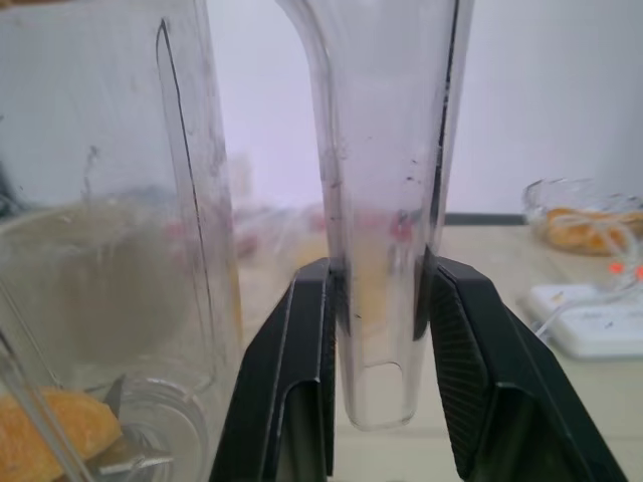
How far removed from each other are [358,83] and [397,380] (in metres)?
0.074

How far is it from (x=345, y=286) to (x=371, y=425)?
5.3 centimetres

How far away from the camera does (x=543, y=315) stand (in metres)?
0.369

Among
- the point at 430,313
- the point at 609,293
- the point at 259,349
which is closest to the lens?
the point at 259,349

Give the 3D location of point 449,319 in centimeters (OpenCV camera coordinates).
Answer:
(2.5, 1.5, 7.5)

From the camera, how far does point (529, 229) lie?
60.0 cm

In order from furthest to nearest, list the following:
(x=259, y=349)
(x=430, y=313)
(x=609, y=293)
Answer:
(x=609, y=293) → (x=430, y=313) → (x=259, y=349)

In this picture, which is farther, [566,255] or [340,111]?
[566,255]

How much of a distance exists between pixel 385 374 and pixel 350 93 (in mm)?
69

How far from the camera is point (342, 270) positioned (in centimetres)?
8.5

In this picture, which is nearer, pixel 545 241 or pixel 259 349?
pixel 259 349

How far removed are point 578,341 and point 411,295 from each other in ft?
1.110

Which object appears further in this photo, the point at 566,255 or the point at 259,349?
the point at 566,255

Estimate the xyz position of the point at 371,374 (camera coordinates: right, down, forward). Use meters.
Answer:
(0.014, 0.034, 0.102)

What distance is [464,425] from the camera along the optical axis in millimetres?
67

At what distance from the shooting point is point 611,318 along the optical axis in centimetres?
35.8

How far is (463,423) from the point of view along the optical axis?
68mm

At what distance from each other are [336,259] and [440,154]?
3.0cm

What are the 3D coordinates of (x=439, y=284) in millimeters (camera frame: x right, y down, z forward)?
(25, 9, 82)

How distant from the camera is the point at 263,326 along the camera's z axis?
0.069 m

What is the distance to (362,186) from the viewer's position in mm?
78

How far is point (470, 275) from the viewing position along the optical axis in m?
0.079
